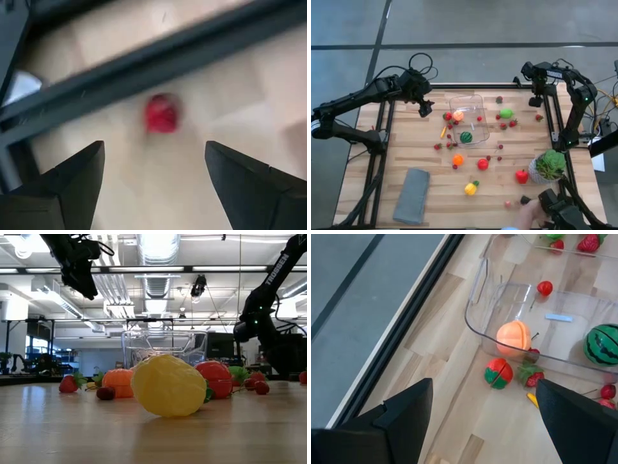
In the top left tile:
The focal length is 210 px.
What's the depth of the red berry near (x=161, y=115) in this frame? 12 cm
Where along the depth axis is point (x=188, y=80), counting from the camera? 12 cm
Given 8 cm, is point (x=163, y=208) nearer the camera than that? Return a boolean. False
If I'm looking through this camera, how far away is point (x=32, y=19)? 10 cm
